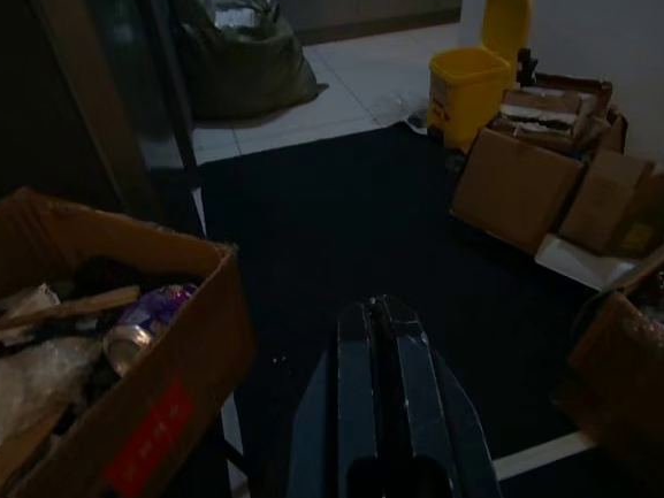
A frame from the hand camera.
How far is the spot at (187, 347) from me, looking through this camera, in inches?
16.7 in
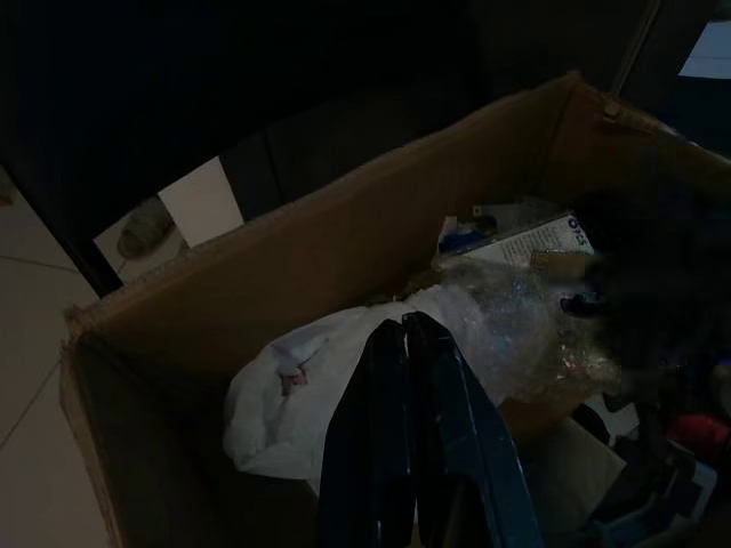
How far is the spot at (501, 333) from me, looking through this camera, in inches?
12.1 in
